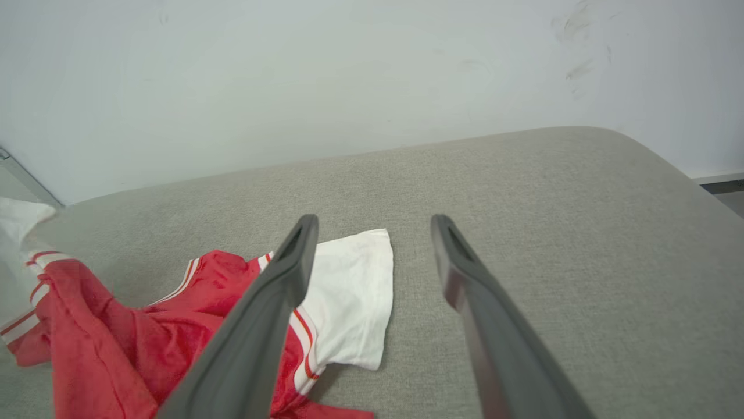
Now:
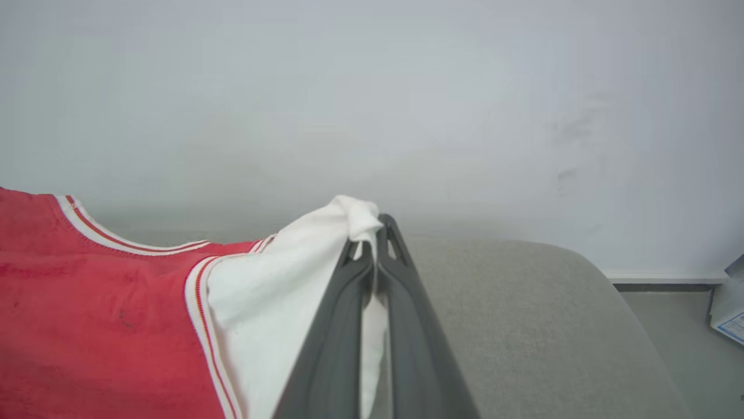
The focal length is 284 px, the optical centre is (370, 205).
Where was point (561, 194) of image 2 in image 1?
[592, 86]
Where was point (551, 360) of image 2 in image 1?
[602, 179]
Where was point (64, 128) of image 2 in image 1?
[138, 96]
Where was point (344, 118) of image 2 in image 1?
[376, 39]
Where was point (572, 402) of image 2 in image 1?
[628, 200]
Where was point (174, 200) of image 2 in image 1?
[233, 153]
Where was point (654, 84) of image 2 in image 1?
out of view
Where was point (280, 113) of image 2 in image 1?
[319, 45]
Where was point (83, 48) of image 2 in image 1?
[153, 14]
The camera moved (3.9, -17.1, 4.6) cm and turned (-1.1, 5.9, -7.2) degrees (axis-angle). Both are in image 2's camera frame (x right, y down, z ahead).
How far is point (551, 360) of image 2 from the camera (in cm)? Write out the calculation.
In image 1: (602, 179)
Lens distortion: small
Without the rotation = (602, 179) rotated by (1.1, -5.9, 7.2) degrees = (559, 201)
Shift in y = 201 - 360 = -159 px
Pixels from centre = 201 - 205 = -4 px
Depth = (focal length * move down - pixels from centre * move ahead) / shift = (284 * (-17.1) - (-4) * 4.6) / (-159) = (-4856.4 - (-18.4)) / (-159) = -4838 / (-159) = 30.4 cm
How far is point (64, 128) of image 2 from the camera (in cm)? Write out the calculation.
In image 1: (138, 96)
Lens distortion: too large to triangulate
Depth by eye ~ 49.8 cm
